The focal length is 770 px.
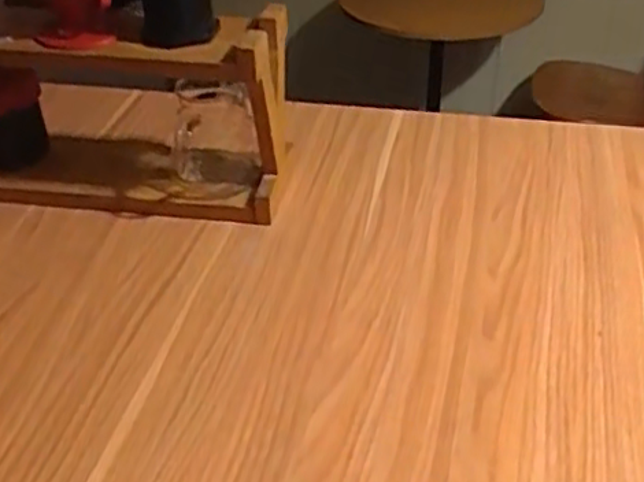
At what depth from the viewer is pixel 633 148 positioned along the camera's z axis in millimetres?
974

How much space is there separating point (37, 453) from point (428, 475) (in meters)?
0.33

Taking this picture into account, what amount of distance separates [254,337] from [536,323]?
27.4 cm

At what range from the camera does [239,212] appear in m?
0.89

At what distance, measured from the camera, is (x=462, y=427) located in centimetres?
65.0

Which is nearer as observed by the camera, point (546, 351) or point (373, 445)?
point (373, 445)

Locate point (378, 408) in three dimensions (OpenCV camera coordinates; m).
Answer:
(0.050, 0.147, 0.663)

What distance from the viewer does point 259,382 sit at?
689mm

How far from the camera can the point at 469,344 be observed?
72.5cm

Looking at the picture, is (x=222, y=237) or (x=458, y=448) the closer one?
(x=458, y=448)

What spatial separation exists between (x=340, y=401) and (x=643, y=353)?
0.936 feet

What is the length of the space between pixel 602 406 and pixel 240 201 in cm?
45.1

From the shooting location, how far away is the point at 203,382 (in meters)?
0.69

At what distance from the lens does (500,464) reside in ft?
2.00

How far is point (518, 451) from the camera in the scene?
0.62 m

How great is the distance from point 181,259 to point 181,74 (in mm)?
197

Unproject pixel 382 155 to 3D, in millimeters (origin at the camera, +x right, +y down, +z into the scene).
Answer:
(86, -121, 1088)

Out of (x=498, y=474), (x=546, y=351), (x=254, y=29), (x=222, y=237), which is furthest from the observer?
(x=222, y=237)

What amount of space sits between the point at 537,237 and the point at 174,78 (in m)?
0.46

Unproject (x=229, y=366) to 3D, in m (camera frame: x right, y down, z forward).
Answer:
(-0.086, 0.116, 0.706)

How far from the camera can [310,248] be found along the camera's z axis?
87.6 centimetres

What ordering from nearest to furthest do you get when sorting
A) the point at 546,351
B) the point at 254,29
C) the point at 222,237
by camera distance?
the point at 546,351
the point at 254,29
the point at 222,237

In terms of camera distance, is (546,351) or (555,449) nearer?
(555,449)
